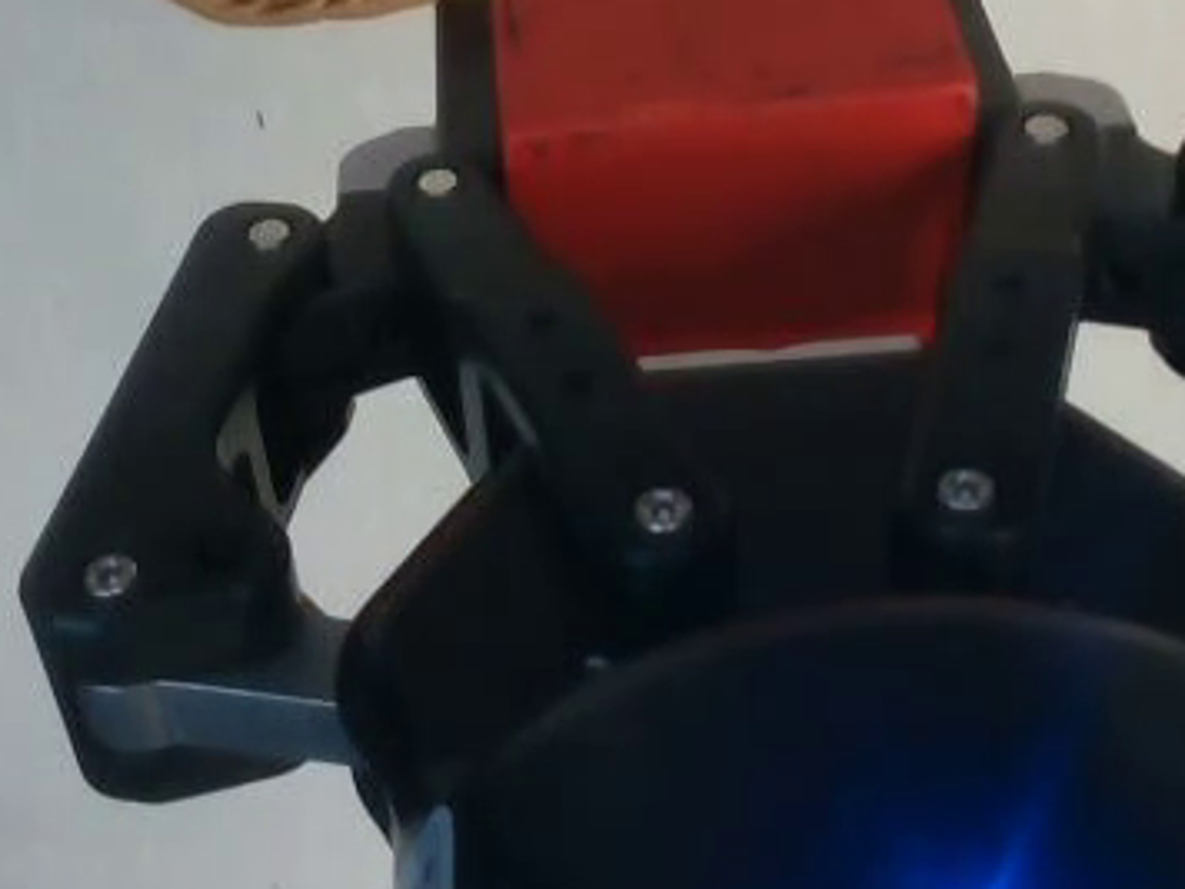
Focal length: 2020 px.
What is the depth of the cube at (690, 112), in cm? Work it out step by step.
True size ≈ 4.2 cm
Opposite edges: (501, 128), (979, 88)
Apparent size = √((979 - 501)² + (128 - 88)²) = 480 px
Depth = focal length · true size / apparent size = 2020 · 4.2 / 480 = 17.7 cm
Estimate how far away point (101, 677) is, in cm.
15.2
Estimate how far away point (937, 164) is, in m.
0.18
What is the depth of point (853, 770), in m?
0.11
